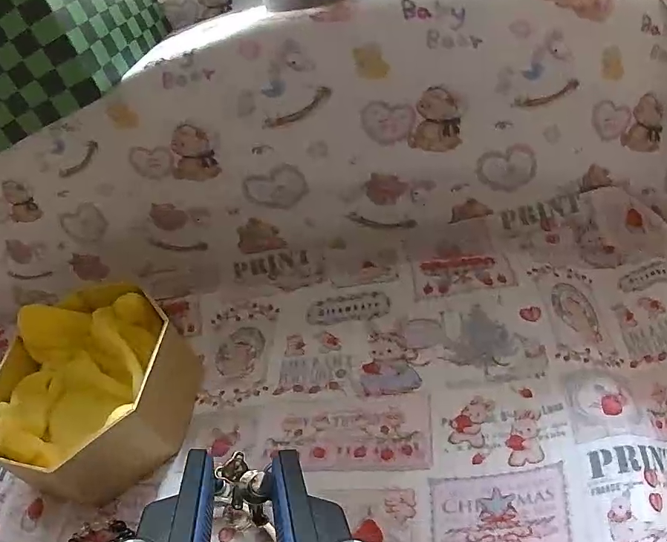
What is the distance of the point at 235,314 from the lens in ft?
0.841

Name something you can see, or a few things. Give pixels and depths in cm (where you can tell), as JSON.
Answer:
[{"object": "green checkered box", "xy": [6, 51], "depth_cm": 16.4}, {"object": "small metal bear charm", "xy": [237, 464]}]

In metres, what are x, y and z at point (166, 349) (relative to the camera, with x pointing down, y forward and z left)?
(0.036, 0.200, 0.077)

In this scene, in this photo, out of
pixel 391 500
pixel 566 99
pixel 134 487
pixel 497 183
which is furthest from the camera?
pixel 497 183

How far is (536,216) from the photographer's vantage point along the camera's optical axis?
0.263 m

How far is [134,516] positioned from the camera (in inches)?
6.71

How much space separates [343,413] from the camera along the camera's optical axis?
191 mm

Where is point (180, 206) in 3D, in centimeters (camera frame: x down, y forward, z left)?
(-4.2, 26.7, 9.1)

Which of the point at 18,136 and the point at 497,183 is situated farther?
the point at 497,183

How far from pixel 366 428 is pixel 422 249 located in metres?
0.113

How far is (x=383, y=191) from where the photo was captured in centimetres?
26.1

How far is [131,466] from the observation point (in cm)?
17.9

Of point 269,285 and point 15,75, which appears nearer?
point 15,75

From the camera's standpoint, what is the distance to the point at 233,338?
24.3cm

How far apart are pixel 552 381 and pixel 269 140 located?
0.598 ft

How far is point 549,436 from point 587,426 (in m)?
0.017

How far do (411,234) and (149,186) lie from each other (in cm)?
16.0

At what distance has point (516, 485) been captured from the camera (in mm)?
151
